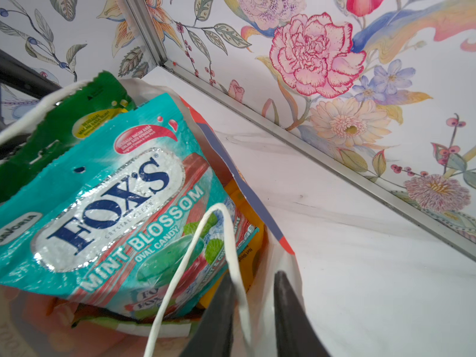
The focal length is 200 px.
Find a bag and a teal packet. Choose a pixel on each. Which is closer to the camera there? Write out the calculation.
Bag: pixel (76, 341), depth: about 16.4 cm
Teal packet: pixel (88, 238), depth: about 12.4 cm
Depths: 12.4 < 16.4
Closer: teal packet
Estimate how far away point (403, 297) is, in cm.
31.6
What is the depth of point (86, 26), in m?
0.44
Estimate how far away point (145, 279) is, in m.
0.14
